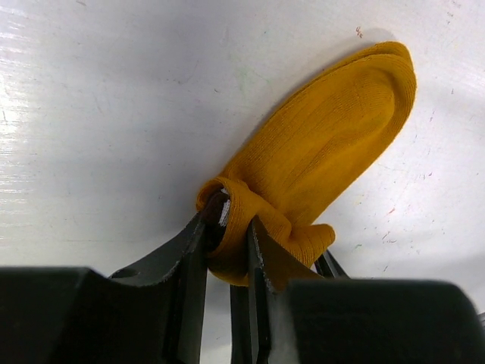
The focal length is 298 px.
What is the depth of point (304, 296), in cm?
3.7
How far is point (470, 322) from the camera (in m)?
0.03
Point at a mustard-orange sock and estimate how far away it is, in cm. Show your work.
Location: (333, 129)
Edges: (230, 283), (363, 48)
Size in the image = √((363 − 230)² + (283 − 48)²) = 270 px
Real size ≈ 13.5 cm
Depth = focal length × real size / size in the image = 298 × 13.5 / 270 = 14.9 cm
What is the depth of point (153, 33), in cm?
10.7
